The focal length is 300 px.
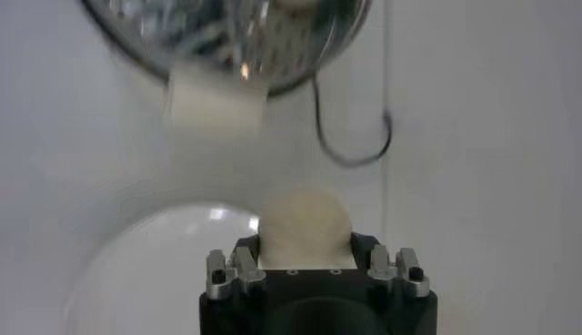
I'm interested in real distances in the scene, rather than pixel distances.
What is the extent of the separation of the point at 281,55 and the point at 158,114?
20.2 centimetres

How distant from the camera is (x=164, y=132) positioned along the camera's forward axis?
1.404ft

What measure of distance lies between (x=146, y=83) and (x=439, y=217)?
0.59 meters

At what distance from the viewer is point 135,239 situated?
0.39 m

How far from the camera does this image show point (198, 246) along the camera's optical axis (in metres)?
0.43

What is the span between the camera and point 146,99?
422 millimetres

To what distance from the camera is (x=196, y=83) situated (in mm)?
256

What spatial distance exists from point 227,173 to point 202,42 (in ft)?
0.66

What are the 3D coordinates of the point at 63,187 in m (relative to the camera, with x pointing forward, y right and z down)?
(0.375, -0.291, 0.019)

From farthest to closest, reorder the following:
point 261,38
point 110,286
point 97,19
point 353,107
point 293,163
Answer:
point 353,107, point 293,163, point 110,286, point 261,38, point 97,19

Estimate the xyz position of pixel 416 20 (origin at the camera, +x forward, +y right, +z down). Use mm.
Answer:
(633, 261, -324)

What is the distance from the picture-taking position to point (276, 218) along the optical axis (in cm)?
23.2

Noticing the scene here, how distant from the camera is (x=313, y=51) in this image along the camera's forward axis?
35.0cm

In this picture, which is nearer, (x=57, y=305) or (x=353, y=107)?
(x=57, y=305)

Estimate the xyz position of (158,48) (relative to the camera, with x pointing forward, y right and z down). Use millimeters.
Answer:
(290, -131, -121)

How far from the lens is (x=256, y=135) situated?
482 millimetres

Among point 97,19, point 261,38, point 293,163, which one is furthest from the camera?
point 293,163

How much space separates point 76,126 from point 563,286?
3.662ft

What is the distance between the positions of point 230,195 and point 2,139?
0.28m

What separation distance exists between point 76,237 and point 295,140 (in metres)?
0.34

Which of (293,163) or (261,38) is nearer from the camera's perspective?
(261,38)

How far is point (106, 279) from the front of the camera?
0.38 meters

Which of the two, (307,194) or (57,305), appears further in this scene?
(57,305)
